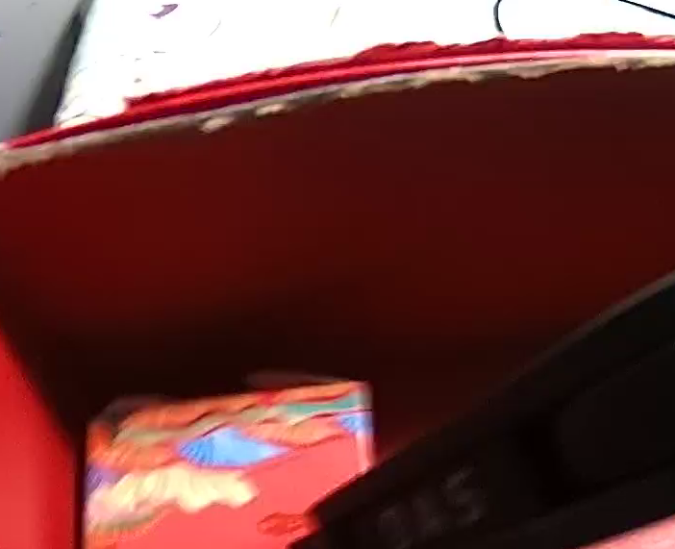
**the camera and the spot at (124, 12) more than 260 millimetres apart?**
yes

**What is the distance between the camera and the spot at (125, 469) in millimetres? Reply in plain English.**
Looks like 189 millimetres.

**How far is the spot at (303, 341) to the spot at (96, 103) in millimetres? Reply in plain English.**
That's roughly 215 millimetres.

**Please report the distance between the lens and the spot at (337, 304). Use millimetres. Reply in plain English.**
About 208 millimetres from the camera.

**Which object has the greater depth, the spot at (501, 198) or the spot at (62, 147)? Reply in plain English.**
It would be the spot at (501, 198).

